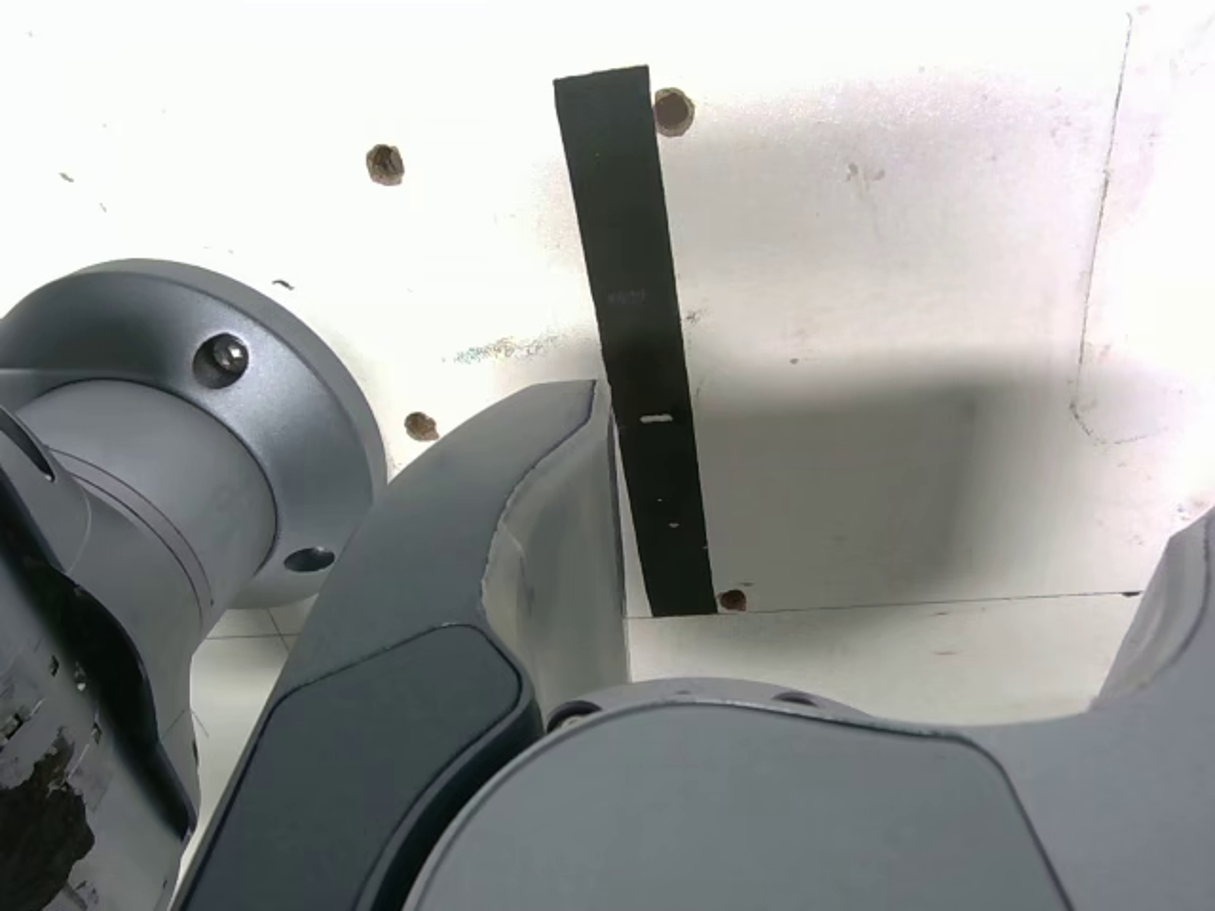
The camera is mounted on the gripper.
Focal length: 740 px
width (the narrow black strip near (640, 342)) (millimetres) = 19
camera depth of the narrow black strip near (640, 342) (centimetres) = 18.2
